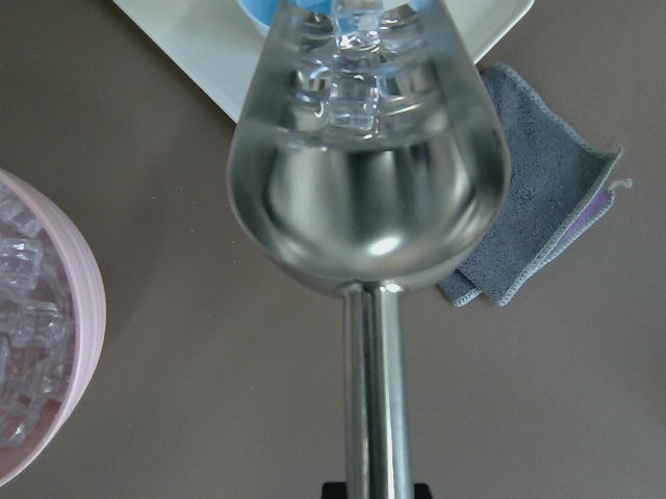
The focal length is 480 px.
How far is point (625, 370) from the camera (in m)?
0.34
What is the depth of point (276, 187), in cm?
12.5
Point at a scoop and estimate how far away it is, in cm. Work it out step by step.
Position in the image: (368, 215)
Edge pixels: (231, 199), (454, 268)
Apparent span = √((454 - 231)² + (268 - 199)²) = 233 px
Real span ≈ 6.2 cm
Depth = focal length × real span / apparent span = 480 × 6.2 / 233 = 12.8 cm
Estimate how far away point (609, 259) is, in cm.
33.5
